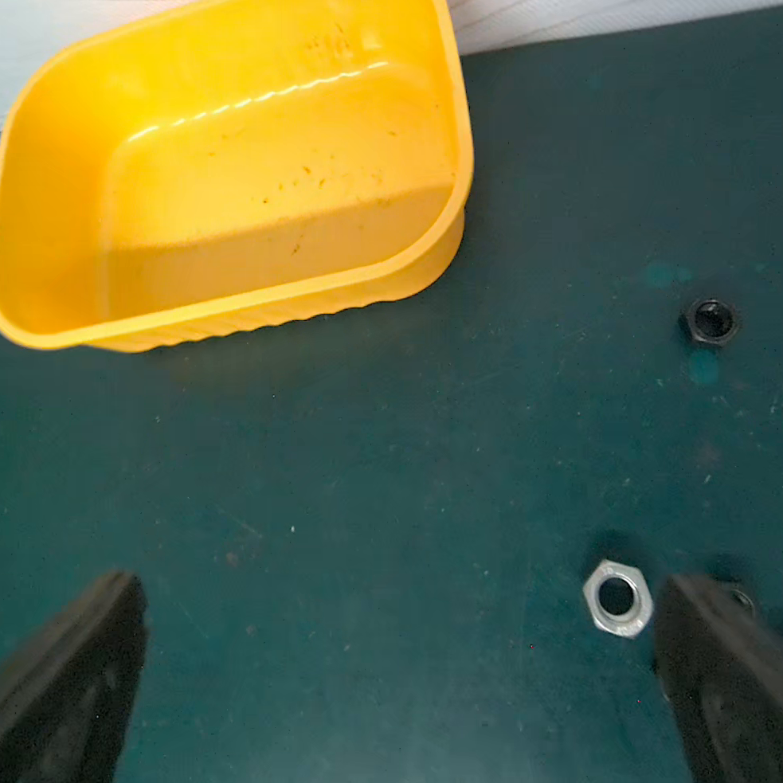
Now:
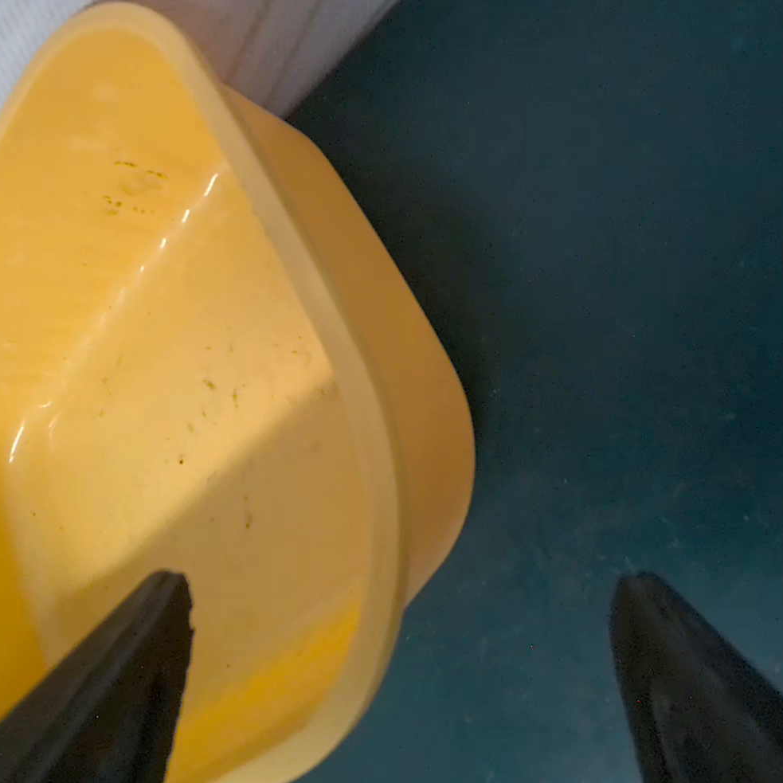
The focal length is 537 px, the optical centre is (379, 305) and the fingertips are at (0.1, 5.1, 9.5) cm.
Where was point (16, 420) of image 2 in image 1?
[146, 125]
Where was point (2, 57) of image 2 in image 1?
out of view
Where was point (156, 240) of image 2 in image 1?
[313, 78]
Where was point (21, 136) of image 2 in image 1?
out of view
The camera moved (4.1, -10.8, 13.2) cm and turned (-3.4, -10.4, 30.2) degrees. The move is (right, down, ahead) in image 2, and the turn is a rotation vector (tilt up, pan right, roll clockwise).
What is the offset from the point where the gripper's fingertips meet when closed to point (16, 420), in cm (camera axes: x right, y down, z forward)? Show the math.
Match in image 1: (146, 125)
Lens distortion: small, but non-square pixels can throw off triangulation
Depth by eye ≈ 24.8 cm
Right of the camera ≈ -16.9 cm
Down from the camera ≈ 5.0 cm
Offset = (right, down, depth) - fingertips = (-16.9, 5.0, 24.8) - (0.1, 5.1, 9.5) = (-17.0, -0.1, 15.3) cm
Would closing now pinch that exact spot? no
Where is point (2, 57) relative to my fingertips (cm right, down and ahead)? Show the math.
Match in image 1: out of view, so can't triangulate
Depth by eye ≈ 15.2 cm
Right of the camera ≈ -10.7 cm
Down from the camera ≈ -6.5 cm
Offset = (right, down, depth) - fingertips = (-10.7, -6.5, 15.2) - (0.1, 5.1, 9.5) = (-10.8, -11.6, 5.7) cm
Would closing now pinch that exact spot? no
